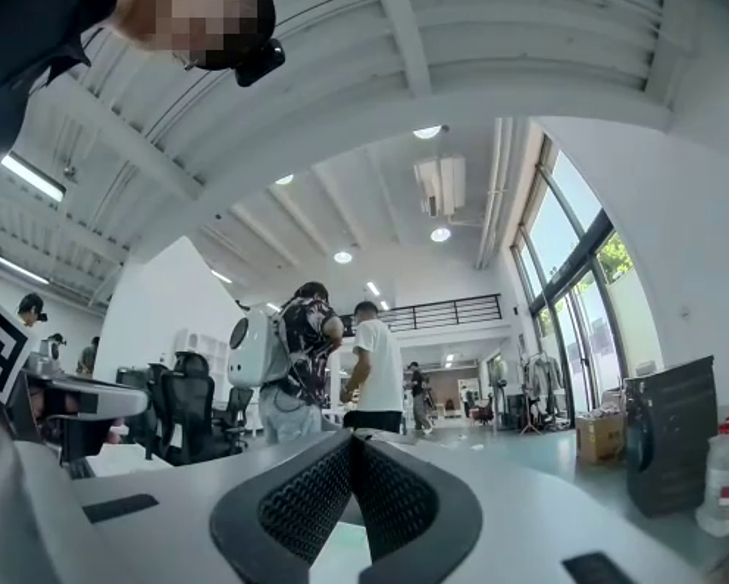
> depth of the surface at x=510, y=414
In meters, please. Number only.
3.933
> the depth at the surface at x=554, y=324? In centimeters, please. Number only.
346.1
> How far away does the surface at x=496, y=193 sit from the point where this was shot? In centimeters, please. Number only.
419.4
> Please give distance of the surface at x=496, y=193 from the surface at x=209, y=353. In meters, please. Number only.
6.376
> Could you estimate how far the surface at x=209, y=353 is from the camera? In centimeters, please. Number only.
334.3
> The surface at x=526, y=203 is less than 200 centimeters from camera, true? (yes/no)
No.
